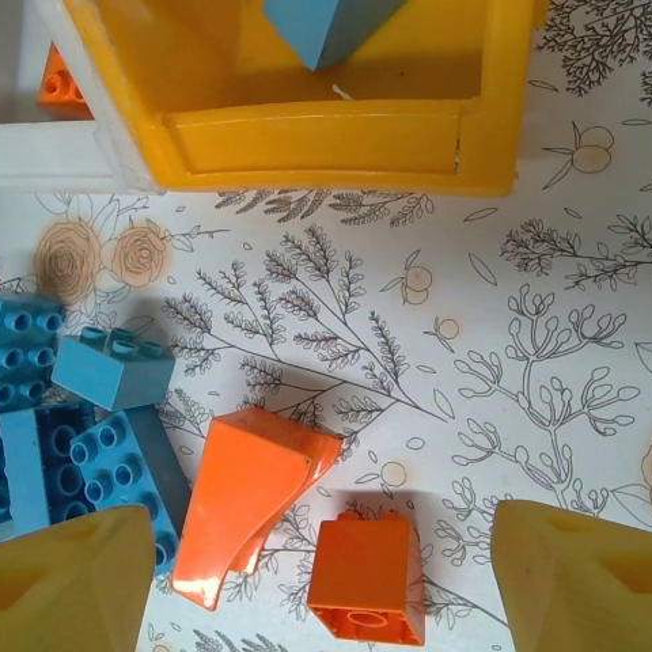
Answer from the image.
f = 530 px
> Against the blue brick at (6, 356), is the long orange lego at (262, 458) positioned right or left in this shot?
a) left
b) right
b
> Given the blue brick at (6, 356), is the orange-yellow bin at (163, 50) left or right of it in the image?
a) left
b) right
b
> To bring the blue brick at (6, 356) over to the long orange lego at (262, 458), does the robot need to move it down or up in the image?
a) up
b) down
b
